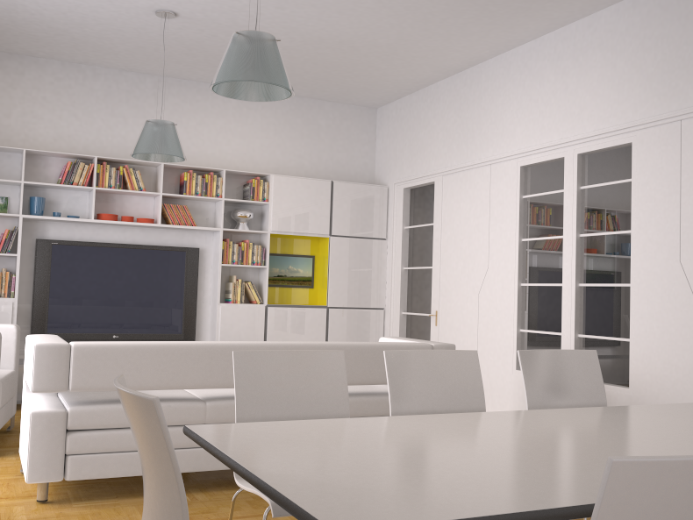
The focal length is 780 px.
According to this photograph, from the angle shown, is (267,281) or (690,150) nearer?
(690,150)

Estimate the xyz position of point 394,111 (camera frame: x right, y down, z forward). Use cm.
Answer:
(58, -178, 932)

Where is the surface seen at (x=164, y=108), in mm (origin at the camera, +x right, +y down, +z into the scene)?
(-2013, -1680, 8634)

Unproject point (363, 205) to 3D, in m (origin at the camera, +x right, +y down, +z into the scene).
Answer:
(0.20, -0.64, 9.19)

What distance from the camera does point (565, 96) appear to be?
650 cm

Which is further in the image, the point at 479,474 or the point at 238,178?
the point at 238,178

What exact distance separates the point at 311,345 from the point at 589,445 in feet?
8.51

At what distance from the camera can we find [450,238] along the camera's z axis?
8.04m

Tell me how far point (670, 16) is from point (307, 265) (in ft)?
16.3

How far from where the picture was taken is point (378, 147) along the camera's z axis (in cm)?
966

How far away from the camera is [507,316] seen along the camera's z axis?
7.10 m

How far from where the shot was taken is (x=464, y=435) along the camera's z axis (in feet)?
8.16

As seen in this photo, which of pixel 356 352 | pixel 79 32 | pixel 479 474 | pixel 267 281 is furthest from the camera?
pixel 267 281

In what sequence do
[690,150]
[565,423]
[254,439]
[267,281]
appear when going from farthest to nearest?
[267,281]
[690,150]
[565,423]
[254,439]

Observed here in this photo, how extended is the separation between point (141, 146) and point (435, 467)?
197 inches

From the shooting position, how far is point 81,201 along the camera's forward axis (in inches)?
321

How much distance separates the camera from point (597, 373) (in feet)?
12.3

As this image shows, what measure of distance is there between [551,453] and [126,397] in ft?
3.92

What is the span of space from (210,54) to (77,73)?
156 cm

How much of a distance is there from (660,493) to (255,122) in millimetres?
8257

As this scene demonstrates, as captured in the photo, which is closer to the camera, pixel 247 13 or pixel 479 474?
pixel 479 474

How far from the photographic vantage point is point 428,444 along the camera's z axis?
91.3 inches

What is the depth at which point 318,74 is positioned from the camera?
830cm
